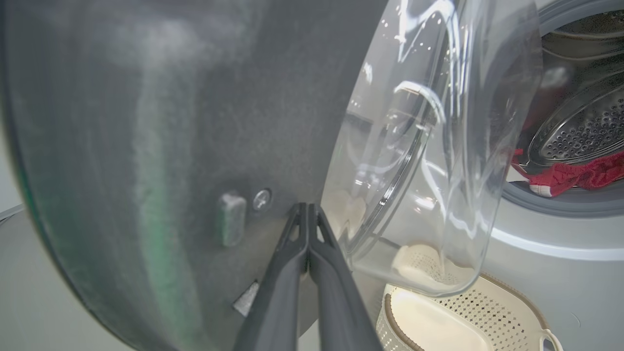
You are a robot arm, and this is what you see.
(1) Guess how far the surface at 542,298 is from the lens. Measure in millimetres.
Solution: Its depth is about 433 mm.
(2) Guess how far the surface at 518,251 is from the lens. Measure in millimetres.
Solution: Its depth is about 422 mm.
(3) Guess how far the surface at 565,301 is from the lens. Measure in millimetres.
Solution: Its depth is about 408 mm.
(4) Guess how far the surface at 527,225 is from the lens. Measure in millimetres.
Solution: Its depth is about 402 mm.
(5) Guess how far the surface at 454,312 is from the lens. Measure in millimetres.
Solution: Its depth is about 502 mm.
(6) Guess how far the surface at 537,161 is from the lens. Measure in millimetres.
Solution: Its depth is about 393 mm.
